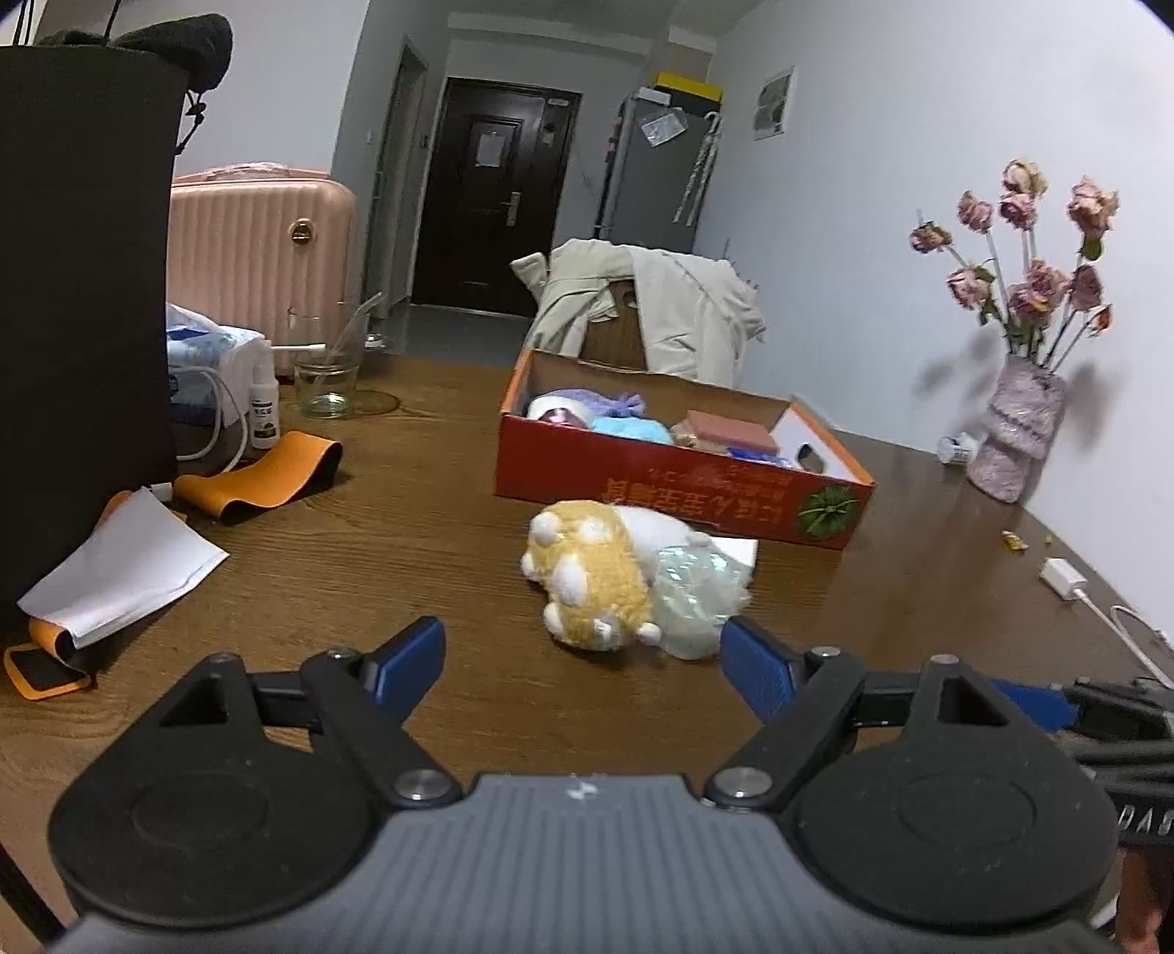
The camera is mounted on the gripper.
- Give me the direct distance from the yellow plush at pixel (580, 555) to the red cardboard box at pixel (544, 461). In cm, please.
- About 14cm, straight-line.
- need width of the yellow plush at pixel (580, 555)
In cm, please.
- roughly 5cm
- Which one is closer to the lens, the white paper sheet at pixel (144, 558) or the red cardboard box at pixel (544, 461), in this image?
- The white paper sheet, by the look of it.
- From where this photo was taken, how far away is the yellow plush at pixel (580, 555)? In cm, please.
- Estimated at 30cm.
